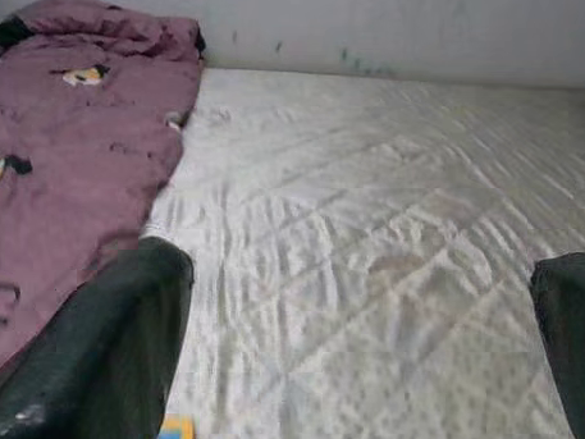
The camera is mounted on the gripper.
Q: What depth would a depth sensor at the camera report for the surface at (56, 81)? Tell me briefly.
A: 1130 mm.
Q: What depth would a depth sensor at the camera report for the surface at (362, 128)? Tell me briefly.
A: 1123 mm.
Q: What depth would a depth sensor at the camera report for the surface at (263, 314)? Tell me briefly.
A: 575 mm.
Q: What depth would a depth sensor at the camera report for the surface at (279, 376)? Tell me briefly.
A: 495 mm.
